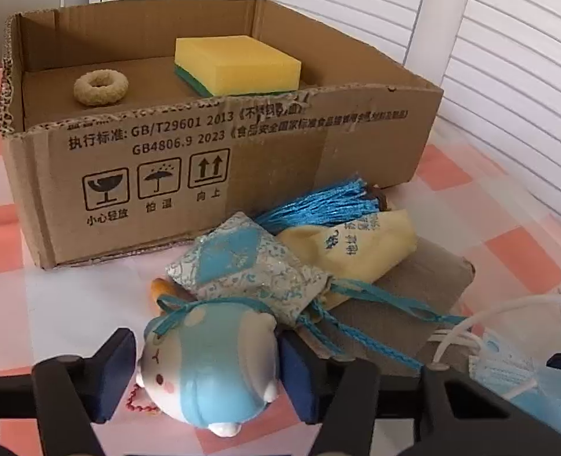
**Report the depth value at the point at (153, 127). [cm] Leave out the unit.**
16.5

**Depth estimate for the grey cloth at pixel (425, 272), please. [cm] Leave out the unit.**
18.2

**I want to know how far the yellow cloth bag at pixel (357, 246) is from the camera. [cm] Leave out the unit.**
17.8

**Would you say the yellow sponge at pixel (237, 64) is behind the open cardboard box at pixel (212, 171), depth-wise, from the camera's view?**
Yes

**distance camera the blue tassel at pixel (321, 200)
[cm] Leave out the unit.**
22.5

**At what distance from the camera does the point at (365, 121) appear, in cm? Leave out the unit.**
23.2

